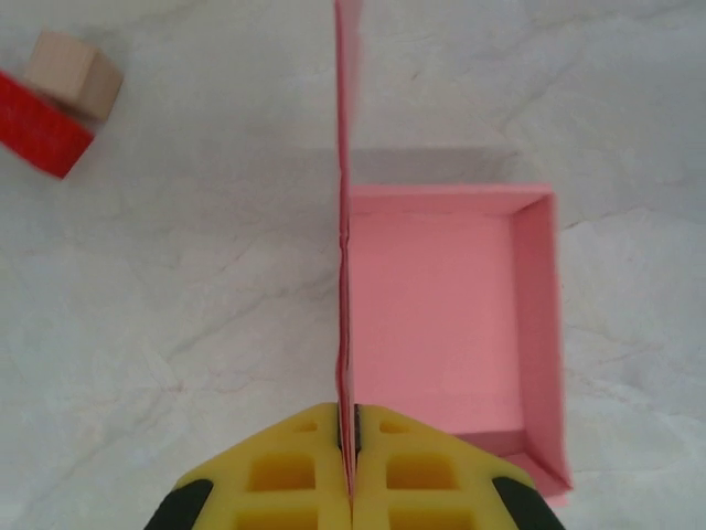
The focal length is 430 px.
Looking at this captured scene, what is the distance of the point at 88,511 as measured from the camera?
0.232 metres

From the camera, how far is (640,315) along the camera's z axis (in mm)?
255

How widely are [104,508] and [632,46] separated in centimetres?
41.0

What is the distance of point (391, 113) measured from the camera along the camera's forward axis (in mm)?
255

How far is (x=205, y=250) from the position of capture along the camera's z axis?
0.803 ft

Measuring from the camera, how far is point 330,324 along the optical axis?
246mm

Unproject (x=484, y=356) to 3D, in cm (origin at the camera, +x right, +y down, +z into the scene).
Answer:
(7.7, 5.0, 24.1)

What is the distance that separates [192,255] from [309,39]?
0.145 metres

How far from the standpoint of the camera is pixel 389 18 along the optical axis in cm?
25.9

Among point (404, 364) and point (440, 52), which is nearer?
point (404, 364)

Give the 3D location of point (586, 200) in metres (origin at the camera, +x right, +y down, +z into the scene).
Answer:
(0.144, -0.040, 0.258)

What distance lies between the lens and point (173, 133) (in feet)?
0.813

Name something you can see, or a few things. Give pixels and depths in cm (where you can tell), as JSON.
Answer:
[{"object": "lid", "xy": [341, 221]}, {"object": "bench", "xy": [164, 331], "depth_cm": 24.1}, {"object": "paper box", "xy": [441, 319], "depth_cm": 24.1}]

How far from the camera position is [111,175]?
0.803ft

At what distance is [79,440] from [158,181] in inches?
5.85

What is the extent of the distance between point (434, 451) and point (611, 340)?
0.763 feet
